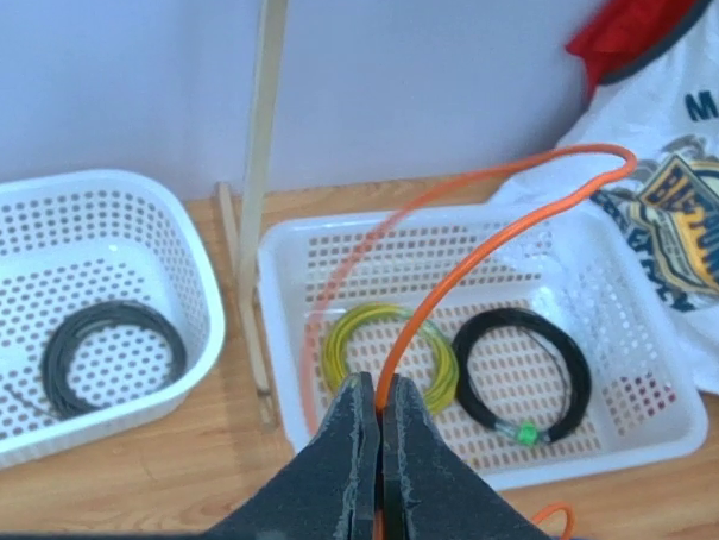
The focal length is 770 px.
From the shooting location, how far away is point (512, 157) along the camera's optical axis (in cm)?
89.6

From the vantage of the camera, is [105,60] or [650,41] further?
[650,41]

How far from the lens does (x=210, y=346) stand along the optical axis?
615 millimetres

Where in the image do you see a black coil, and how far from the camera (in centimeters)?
(111, 353), 68.7 centimeters

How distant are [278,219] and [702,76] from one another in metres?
0.432

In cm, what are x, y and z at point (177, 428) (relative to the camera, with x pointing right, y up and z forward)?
(-15.5, -13.6, 66.3)

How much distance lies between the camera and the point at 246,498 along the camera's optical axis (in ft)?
2.090

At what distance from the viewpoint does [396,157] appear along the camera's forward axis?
0.841 meters

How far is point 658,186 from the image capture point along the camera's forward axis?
728 millimetres

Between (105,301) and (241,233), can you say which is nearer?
(241,233)

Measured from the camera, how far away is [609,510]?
68.0 cm

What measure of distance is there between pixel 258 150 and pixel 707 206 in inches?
16.21

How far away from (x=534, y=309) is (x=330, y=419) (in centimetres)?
70.0

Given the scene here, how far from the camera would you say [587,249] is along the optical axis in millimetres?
758

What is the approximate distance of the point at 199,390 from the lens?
68.5 cm

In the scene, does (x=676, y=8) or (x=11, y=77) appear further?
(x=676, y=8)

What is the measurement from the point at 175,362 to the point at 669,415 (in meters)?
0.435

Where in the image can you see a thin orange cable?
[477,257]

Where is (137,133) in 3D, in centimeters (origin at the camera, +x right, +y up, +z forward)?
(-20.2, 12.3, 71.4)
